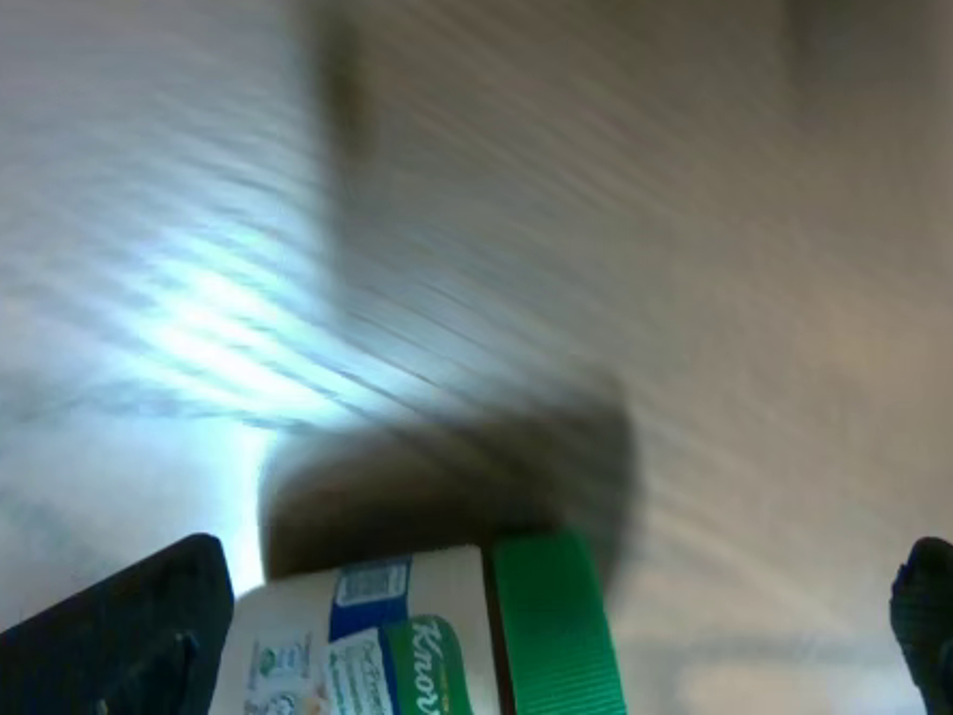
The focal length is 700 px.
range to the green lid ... 5.6 inches
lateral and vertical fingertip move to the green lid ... right: 0.0 inches; down: 1.9 inches
